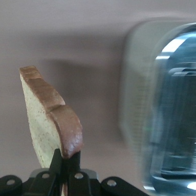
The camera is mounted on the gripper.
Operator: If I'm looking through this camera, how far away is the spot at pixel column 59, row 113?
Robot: 152 millimetres
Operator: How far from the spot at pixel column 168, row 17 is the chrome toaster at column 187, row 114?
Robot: 210 millimetres
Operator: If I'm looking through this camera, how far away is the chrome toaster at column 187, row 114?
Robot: 264 millimetres
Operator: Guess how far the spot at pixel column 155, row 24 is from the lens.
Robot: 358 millimetres
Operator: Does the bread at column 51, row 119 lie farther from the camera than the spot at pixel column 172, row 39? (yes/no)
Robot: no
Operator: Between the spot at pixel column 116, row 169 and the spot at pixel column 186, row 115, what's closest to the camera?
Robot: the spot at pixel column 186, row 115
